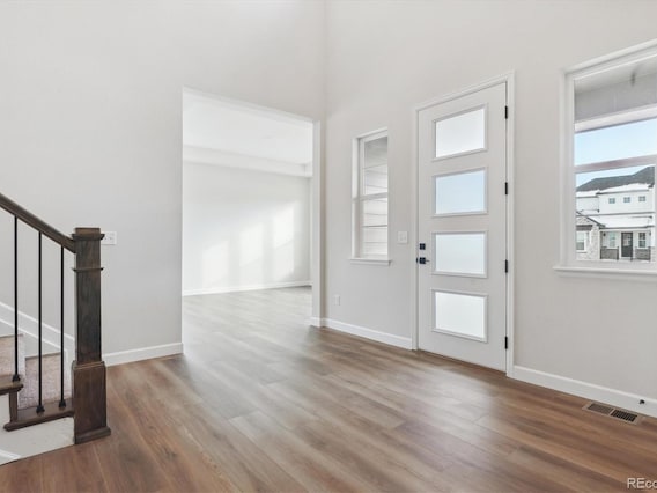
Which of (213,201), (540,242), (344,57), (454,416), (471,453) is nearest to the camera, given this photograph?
(471,453)

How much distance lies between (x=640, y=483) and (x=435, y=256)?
2.25 m

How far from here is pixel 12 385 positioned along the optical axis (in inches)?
75.9

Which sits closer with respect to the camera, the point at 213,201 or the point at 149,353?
the point at 149,353

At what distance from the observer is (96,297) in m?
2.19

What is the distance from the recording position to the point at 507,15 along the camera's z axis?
3.16m

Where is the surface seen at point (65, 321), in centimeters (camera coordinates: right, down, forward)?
(-223, 63, 331)

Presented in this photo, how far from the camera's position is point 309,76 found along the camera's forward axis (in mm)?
4764

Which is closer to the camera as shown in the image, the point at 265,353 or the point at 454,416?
the point at 454,416

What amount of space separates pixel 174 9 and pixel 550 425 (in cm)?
464

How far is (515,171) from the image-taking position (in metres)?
3.10

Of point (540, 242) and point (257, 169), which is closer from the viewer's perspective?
point (540, 242)

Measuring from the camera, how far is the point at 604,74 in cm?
272

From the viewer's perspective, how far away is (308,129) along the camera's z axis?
6.59m

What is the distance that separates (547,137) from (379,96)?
1.95 metres

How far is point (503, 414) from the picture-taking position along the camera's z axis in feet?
7.98

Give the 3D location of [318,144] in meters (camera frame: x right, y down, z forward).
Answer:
(-0.12, -1.30, 4.94)

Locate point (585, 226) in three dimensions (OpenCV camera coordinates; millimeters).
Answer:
(1862, -146, 2783)

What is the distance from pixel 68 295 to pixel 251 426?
2.09 meters

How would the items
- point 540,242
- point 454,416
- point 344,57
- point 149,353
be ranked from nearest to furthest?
point 454,416 → point 540,242 → point 149,353 → point 344,57

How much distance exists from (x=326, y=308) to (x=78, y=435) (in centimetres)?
317

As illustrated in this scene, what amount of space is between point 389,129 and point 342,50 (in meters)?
1.33

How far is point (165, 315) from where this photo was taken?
3773 mm
